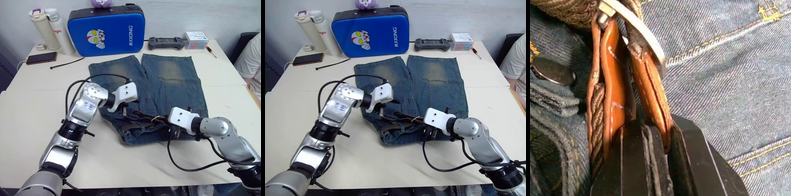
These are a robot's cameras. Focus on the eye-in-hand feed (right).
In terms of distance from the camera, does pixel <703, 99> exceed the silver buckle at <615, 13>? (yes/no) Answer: yes
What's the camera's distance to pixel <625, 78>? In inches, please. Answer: ~3.5 inches
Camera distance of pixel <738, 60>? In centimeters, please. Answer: ~13.2 centimeters
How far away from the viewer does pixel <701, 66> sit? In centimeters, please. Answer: ~12.3 centimeters
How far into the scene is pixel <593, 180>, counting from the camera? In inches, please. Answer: ~2.9 inches
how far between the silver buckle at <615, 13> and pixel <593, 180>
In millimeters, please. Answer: ~52 millimeters
